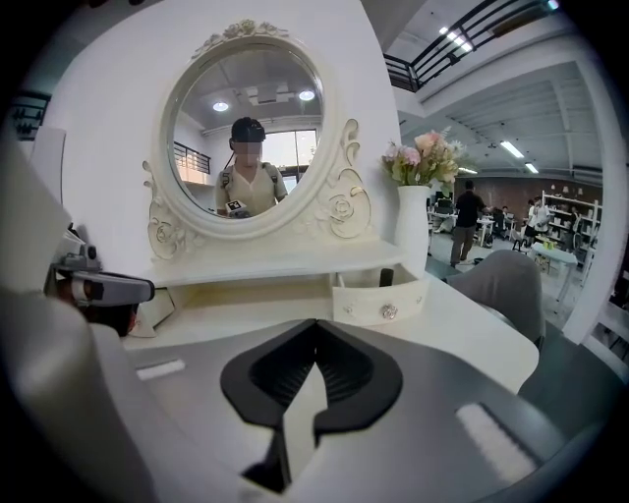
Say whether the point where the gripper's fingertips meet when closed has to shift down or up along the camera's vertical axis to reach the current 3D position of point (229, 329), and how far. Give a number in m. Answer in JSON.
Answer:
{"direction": "down", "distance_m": 0.105}

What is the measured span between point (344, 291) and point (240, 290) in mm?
303

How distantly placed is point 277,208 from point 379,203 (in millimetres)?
286

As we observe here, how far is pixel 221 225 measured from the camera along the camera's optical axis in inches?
13.05

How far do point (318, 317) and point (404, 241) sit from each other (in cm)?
27.4

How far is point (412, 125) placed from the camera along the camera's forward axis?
6.881ft

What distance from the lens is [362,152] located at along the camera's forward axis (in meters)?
0.336

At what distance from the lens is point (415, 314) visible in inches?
9.16

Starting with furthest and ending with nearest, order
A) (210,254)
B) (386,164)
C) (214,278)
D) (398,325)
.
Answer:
1. (210,254)
2. (386,164)
3. (214,278)
4. (398,325)

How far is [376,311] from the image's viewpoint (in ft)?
0.716

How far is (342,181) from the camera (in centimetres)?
34.5

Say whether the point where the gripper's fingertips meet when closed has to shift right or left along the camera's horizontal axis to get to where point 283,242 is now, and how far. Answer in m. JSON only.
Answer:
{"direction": "left", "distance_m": 0.080}

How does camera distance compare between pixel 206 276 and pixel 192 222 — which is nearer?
pixel 206 276

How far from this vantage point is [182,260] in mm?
348

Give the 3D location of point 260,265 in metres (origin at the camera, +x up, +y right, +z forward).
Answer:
(-0.038, -0.119, 0.301)

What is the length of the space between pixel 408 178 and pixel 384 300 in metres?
0.282

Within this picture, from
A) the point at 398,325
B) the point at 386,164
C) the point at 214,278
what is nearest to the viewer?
the point at 398,325

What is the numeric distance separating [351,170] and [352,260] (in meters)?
0.224

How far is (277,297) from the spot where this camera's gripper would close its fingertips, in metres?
0.260

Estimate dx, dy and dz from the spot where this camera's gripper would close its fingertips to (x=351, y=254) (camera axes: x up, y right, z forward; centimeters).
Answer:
(3.7, 8.1, 21.3)

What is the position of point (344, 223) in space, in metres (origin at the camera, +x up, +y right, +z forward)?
(0.062, 0.070, 0.374)

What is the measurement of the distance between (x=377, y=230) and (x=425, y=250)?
140 millimetres

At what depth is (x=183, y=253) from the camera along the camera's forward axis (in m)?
0.344

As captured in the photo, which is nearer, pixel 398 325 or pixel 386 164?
pixel 398 325

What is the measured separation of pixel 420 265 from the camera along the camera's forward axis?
0.335 metres

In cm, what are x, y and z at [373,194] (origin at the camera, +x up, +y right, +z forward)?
(15.4, 16.2, 39.6)
